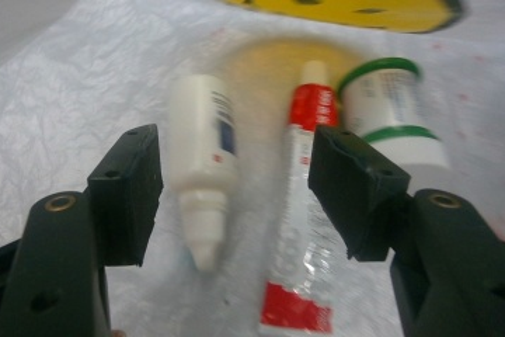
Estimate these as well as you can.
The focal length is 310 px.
The true length of the white bottle near [202, 164], not its pixel size, is 9.3 centimeters.
The width across the white bottle near [202, 164] works out to 2.9 centimeters.
